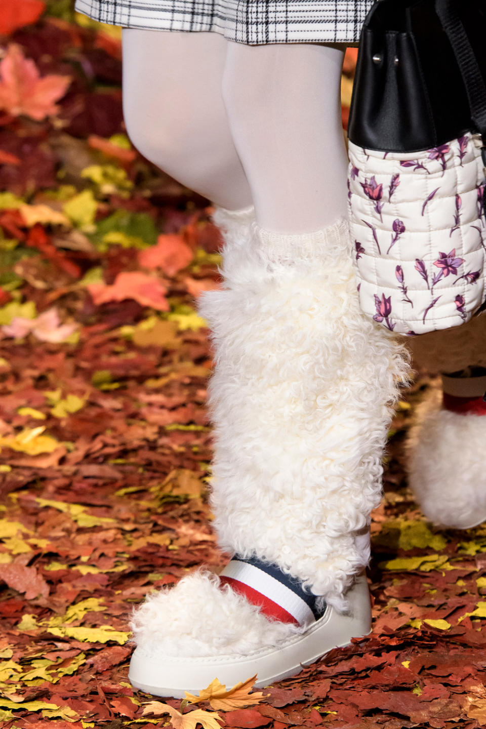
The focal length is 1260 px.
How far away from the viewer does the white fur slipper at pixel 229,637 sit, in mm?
1295 mm or so.

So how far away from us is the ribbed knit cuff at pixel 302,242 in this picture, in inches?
The camera is 49.9 in from the ribbed knit cuff at pixel 302,242.

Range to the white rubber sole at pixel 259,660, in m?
1.306 m, roughly.

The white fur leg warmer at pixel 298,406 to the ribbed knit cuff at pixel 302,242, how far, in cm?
They're about 16.5 cm apart.

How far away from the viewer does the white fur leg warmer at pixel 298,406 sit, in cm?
Its depth is about 126.6 cm.

